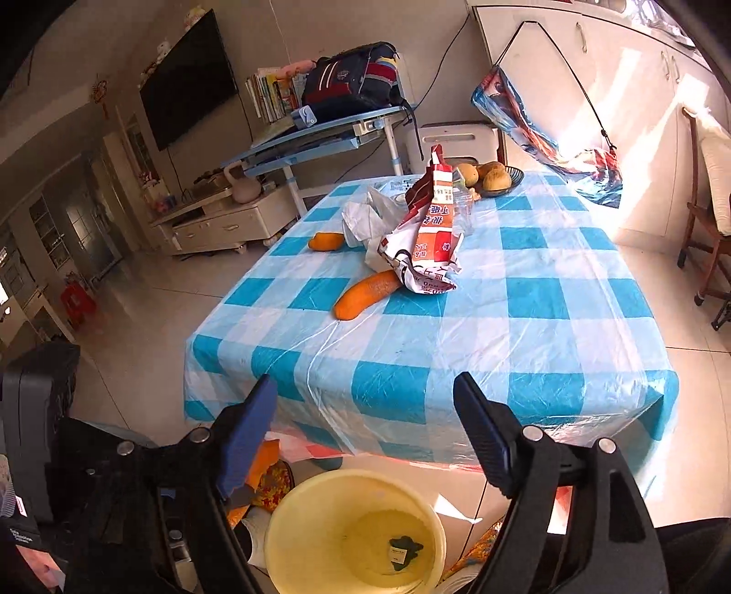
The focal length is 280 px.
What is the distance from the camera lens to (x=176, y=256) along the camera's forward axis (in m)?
2.188

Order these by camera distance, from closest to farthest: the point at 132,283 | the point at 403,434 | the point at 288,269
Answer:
1. the point at 403,434
2. the point at 288,269
3. the point at 132,283

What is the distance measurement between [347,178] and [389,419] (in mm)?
1432

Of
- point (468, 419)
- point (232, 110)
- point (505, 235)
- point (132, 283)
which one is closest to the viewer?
point (468, 419)

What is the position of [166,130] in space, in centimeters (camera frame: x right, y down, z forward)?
(-164.3, -145.2, 153.9)

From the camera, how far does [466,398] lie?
3.68 inches

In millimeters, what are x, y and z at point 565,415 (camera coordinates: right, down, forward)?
(132, 72, 140)

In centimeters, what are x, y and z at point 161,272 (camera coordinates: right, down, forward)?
(-182.0, -30.3, 201.5)

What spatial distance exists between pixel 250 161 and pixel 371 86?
64.2 centimetres

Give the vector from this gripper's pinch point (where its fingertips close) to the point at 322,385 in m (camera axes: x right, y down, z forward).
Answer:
(-0.035, 0.026, 0.085)

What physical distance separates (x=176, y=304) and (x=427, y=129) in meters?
1.625

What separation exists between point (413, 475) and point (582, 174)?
1.065 metres

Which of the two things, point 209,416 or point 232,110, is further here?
point 232,110

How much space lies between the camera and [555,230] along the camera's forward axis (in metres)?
0.281

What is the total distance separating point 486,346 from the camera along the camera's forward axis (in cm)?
19.2

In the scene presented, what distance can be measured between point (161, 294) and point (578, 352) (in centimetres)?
220.2

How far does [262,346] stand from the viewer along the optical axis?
0.255 m

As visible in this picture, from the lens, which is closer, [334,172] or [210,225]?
[334,172]

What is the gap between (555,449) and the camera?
60 mm

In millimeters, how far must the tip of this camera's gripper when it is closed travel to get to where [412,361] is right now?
78

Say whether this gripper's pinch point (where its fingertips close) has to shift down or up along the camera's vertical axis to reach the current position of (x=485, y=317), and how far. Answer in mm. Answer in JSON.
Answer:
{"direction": "up", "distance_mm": 28}

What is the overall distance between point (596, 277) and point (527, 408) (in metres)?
0.162

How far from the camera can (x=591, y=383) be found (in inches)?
5.39

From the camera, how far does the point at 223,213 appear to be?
1.456 m

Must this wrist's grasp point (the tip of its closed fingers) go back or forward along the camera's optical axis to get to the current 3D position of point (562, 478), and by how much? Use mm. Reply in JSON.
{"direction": "back", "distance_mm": 74}

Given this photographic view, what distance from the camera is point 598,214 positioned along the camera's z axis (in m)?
0.286
